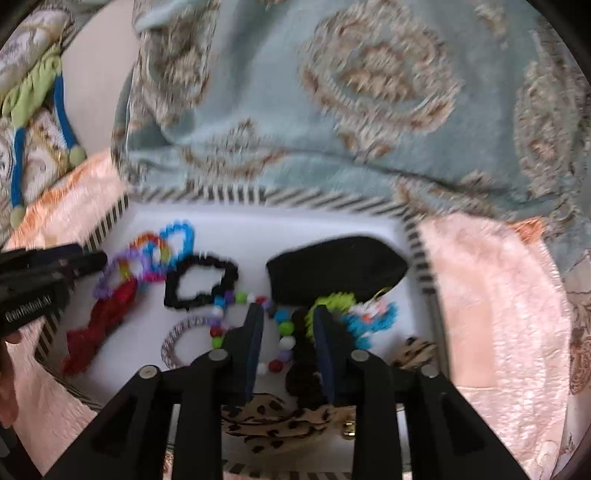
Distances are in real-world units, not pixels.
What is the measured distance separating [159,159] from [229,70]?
0.183 meters

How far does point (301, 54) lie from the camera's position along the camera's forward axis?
23.5cm

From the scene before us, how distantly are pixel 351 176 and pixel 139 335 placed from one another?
0.285 m

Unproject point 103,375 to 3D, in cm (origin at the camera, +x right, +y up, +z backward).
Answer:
(-16.1, -11.3, -11.9)

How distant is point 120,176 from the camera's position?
0.325 m

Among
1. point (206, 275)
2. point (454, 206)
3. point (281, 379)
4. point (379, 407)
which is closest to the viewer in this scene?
point (379, 407)

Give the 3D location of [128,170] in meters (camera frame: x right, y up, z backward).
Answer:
(-0.289, 0.126, -0.317)

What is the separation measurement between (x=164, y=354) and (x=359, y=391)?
0.151 metres

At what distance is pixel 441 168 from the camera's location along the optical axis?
24.9 cm

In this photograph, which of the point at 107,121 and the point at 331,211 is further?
the point at 107,121

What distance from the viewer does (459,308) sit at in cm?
17.3

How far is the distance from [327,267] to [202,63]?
0.372m

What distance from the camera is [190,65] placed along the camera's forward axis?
27.8cm

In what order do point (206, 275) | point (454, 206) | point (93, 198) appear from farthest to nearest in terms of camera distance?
point (93, 198) → point (454, 206) → point (206, 275)

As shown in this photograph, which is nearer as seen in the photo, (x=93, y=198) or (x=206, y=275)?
(x=206, y=275)

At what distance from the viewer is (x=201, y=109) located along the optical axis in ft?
1.007

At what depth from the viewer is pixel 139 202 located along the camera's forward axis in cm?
23.9

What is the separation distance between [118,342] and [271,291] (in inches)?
5.68

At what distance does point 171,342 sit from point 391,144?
0.316 m

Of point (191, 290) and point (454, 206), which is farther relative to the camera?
point (454, 206)

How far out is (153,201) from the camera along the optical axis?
0.783ft

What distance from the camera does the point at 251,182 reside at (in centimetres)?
28.5

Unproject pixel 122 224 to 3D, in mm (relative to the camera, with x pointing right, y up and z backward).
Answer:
(-211, 21, -227)
